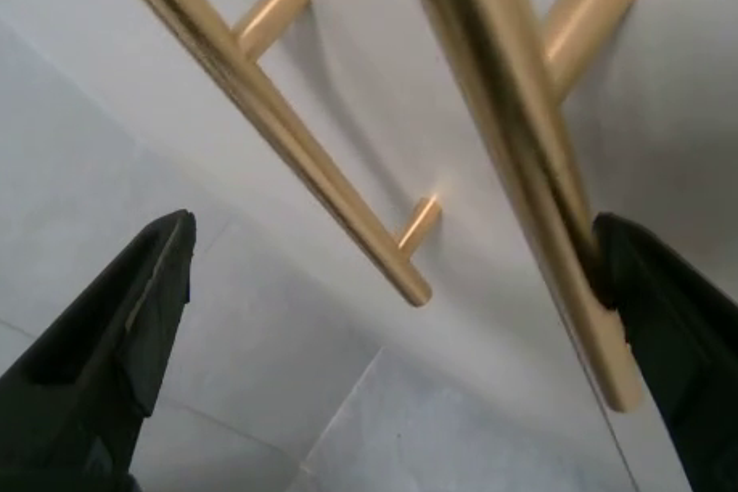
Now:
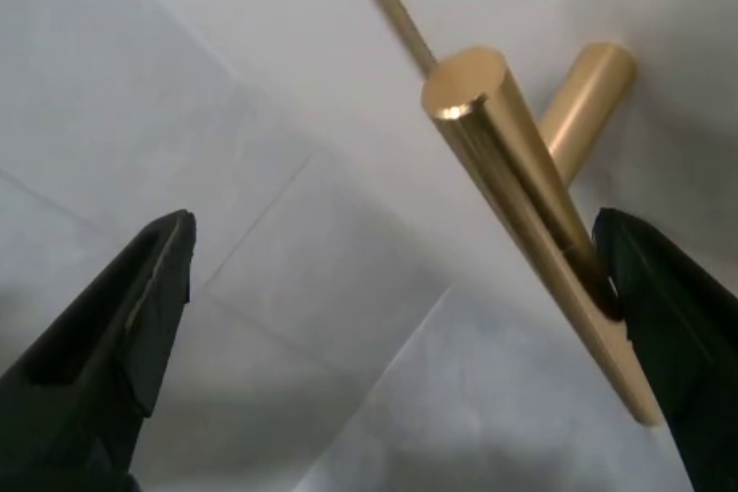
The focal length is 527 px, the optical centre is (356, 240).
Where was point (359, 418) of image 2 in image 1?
out of view
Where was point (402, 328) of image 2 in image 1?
[335, 394]
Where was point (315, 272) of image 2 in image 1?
[239, 343]
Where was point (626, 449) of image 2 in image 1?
out of view
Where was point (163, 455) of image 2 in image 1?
out of view
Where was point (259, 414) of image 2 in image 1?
out of view
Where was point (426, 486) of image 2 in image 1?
out of view
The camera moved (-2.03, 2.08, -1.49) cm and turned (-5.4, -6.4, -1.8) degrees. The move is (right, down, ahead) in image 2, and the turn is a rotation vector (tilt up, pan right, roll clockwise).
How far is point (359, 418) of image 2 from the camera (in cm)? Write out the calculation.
Match in image 1: out of view, so can't triangulate
Depth ≈ 89.6 cm
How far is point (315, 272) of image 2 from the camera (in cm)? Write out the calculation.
Match in image 1: (239, 343)
Lens distortion: small
With the camera's turn undone = (239, 343) rotated by (5.4, 6.4, 1.8) degrees = (298, 288)
Parallax in x = 298 - 315 = -17 px
Pixels from centre = 298 - 356 = -58 px
Depth = (focal length * move right - pixels from centre * move ahead) / parallax = (527 * (-2.03) - (-58) * (-1.49)) / (-17) = (-1069.81 - 86.42) / (-17) = -1156.23 / (-17) = 68.0 cm
